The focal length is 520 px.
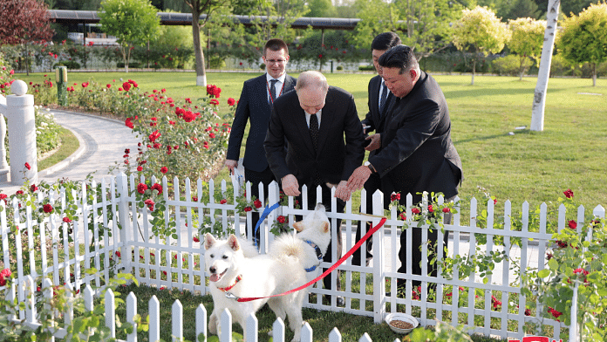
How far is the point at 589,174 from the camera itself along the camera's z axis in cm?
873

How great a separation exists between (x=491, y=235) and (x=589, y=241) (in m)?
0.62

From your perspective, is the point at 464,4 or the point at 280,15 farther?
the point at 464,4

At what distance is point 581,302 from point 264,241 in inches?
96.5

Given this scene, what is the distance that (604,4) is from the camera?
28.5m

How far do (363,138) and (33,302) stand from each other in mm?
2648

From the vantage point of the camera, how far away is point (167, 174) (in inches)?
286

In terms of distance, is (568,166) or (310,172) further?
(568,166)

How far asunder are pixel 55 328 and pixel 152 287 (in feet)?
7.75

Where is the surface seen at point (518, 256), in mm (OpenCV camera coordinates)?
(2229, 881, 5371)

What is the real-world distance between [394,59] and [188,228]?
83.2 inches

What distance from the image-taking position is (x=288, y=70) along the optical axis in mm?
41344

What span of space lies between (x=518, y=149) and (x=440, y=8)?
25.0 meters

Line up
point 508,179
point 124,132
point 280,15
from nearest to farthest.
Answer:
1. point 508,179
2. point 124,132
3. point 280,15

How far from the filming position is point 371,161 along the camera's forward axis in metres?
3.83

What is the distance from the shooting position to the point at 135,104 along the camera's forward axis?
1020 centimetres

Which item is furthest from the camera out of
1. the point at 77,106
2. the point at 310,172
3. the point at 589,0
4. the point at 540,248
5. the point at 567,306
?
the point at 589,0

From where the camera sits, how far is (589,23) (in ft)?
90.1

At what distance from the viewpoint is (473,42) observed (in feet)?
101

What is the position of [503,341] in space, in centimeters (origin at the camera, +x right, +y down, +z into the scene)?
(142, 121, 367)

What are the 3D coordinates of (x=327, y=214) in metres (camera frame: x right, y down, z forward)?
(0.18, 0.33, 3.96)

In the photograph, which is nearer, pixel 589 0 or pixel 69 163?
pixel 69 163

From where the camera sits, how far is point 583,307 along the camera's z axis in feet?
8.27
